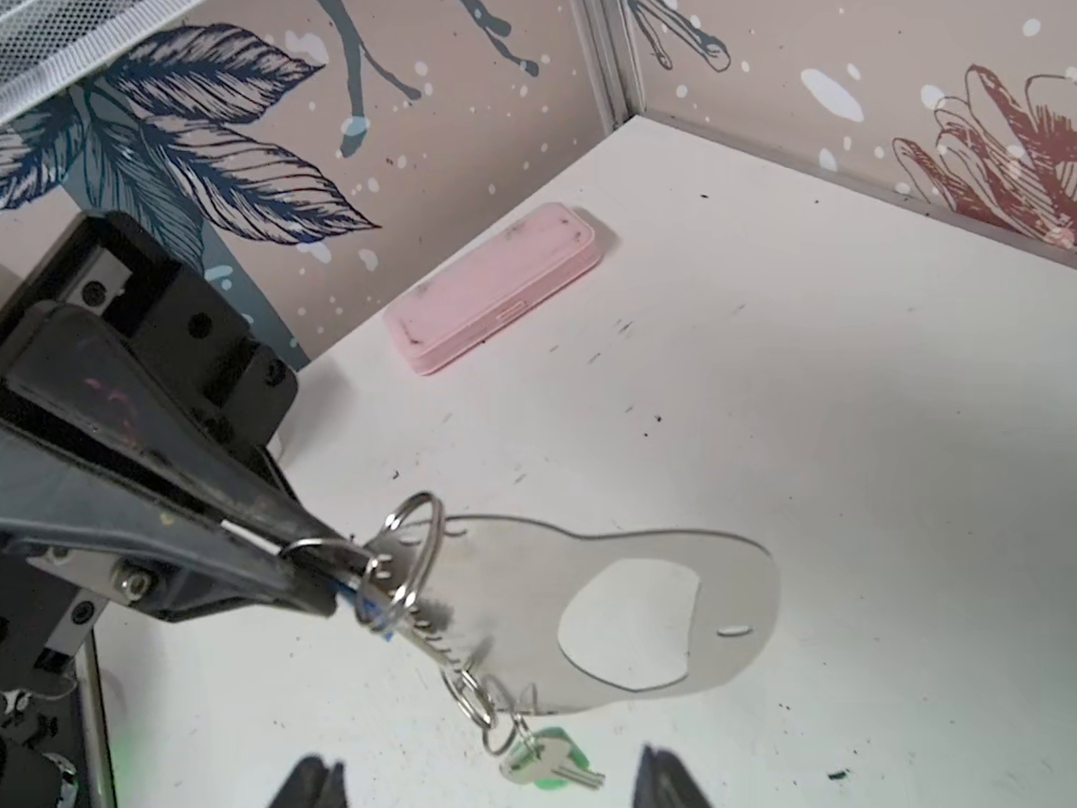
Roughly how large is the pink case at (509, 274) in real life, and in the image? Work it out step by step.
Physical size ≈ 20.2 cm
Edge pixels: (398, 348), (586, 223)
Apparent size = √((586 - 398)² + (348 - 223)²) = 226 px
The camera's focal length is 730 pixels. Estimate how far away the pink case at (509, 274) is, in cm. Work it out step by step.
Depth = focal length · physical size / apparent size = 730 · 20.2 / 226 = 65.2 cm
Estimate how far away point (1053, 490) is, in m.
0.400
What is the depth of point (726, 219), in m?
0.644
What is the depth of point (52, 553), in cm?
15.5
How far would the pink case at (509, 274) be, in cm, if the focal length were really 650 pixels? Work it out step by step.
Depth = focal length · physical size / apparent size = 650 · 20.2 / 226 = 58.1 cm
